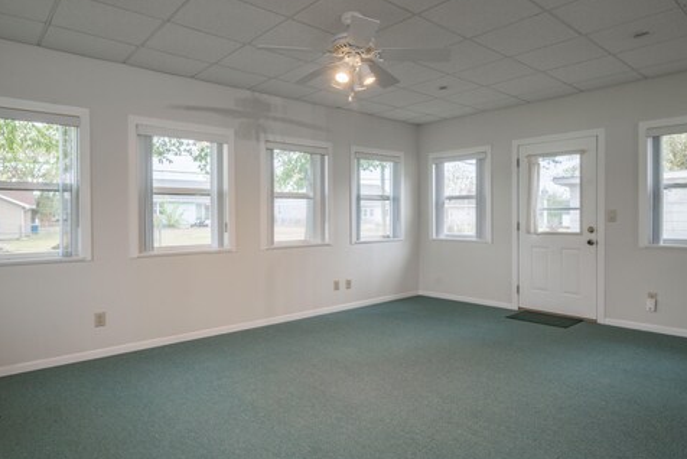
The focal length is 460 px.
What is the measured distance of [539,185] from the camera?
215 inches

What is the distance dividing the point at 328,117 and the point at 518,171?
246 cm

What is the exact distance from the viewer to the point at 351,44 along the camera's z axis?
287cm

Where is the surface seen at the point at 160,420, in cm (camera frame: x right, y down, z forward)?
(-109, 115, 280)

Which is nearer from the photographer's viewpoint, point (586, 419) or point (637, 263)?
point (586, 419)

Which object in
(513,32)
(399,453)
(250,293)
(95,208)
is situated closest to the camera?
(399,453)

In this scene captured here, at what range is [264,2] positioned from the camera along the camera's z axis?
290 cm

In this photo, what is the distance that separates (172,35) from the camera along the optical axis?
3.45 m

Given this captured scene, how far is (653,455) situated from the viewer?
2.31 metres

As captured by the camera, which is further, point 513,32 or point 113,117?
point 113,117

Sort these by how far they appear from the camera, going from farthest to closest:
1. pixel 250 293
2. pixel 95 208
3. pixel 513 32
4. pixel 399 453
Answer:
1. pixel 250 293
2. pixel 95 208
3. pixel 513 32
4. pixel 399 453

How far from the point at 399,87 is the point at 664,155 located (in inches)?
109

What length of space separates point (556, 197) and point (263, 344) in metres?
3.71

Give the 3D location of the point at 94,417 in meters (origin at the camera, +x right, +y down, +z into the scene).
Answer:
(-1.52, 1.15, 2.86)

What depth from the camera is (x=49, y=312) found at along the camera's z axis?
3.79 metres

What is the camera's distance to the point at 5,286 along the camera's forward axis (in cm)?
360

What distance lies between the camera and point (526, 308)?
5606mm

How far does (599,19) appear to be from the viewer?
3110 mm

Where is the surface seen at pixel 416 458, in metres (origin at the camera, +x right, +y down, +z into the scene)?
(0.37, 1.16, 2.34)

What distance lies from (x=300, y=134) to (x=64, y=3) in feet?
9.04

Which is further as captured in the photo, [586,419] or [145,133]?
[145,133]

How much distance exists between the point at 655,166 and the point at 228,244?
4.46 metres

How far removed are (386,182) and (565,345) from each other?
3165 mm
